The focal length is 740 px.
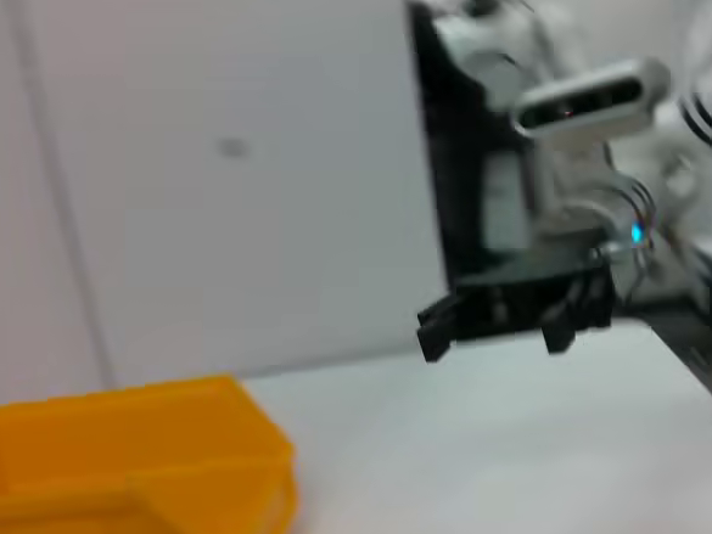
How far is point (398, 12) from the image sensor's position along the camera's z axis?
0.75 m

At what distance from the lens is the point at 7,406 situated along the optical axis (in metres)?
0.52

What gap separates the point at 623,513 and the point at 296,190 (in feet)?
1.53

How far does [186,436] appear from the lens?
1.640 ft

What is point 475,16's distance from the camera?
84.99 inches

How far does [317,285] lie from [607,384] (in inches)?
12.64

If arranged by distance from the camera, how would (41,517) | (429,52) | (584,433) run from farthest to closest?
(429,52)
(584,433)
(41,517)

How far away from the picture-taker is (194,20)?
0.76m

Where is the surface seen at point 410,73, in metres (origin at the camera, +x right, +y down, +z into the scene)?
(0.056, -0.199, 0.764)

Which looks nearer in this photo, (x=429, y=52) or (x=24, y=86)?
(x=24, y=86)

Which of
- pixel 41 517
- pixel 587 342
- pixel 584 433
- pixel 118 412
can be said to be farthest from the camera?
pixel 587 342

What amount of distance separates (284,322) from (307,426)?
0.564 ft

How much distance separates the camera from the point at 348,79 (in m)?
0.77

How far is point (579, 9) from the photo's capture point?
95.80 inches

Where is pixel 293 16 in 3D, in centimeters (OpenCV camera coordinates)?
(-6.3, -25.4, 75.7)

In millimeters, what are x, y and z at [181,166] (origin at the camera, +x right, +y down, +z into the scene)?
(-186, -108, 793)

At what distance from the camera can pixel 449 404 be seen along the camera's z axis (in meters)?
0.67

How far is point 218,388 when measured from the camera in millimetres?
490

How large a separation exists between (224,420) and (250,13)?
0.45m

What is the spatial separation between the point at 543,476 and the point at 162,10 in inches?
22.65

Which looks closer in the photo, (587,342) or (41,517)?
(41,517)

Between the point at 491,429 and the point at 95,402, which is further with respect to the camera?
the point at 491,429

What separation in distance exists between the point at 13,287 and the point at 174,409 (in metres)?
0.29
